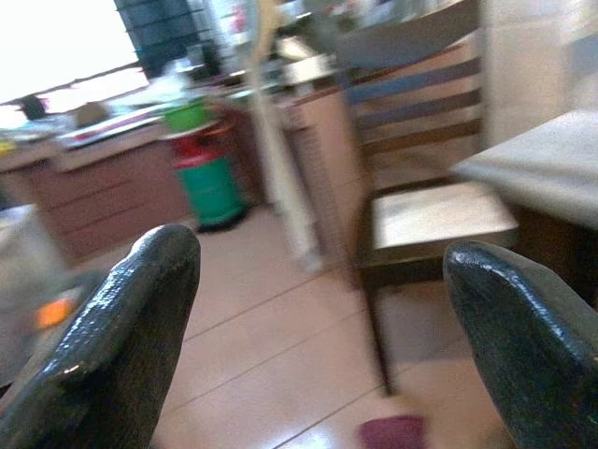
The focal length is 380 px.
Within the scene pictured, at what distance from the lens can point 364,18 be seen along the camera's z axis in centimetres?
109.2

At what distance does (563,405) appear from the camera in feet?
0.202

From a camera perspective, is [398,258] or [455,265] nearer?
[455,265]

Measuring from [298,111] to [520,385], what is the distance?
1019mm

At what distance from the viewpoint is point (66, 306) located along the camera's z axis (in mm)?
950

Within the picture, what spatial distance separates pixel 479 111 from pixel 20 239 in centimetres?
114.6

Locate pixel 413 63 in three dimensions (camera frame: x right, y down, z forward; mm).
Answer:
(277, -397, 941)

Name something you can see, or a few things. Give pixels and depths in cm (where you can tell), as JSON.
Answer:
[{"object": "white window", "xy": [56, 42]}, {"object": "wooden chair", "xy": [421, 216], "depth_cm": 89.1}]

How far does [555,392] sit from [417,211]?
34.62 inches

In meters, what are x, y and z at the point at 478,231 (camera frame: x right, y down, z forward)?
(0.372, 0.017, 0.798)

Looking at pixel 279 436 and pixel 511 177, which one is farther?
pixel 279 436

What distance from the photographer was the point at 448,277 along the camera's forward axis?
0.099 meters

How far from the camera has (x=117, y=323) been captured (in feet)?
0.204

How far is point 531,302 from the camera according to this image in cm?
6.8

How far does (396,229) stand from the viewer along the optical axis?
87.7 centimetres

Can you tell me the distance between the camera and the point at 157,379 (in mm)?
71

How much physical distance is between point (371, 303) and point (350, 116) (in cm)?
49.2

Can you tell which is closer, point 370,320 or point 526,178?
point 526,178
